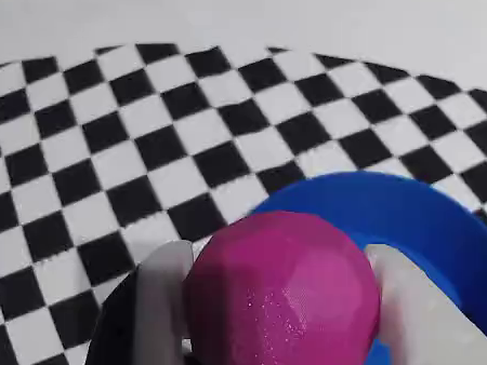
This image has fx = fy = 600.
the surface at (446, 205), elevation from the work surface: 3.9 centimetres
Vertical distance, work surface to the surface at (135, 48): 0.0 centimetres
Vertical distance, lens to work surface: 20.2 centimetres
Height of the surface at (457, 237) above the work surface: 2.8 centimetres
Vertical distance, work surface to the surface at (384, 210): 2.1 centimetres
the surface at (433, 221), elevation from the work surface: 2.6 centimetres
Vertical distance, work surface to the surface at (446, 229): 2.7 centimetres
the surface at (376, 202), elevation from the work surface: 2.5 centimetres
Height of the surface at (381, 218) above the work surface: 1.5 centimetres
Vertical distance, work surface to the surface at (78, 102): 0.0 centimetres
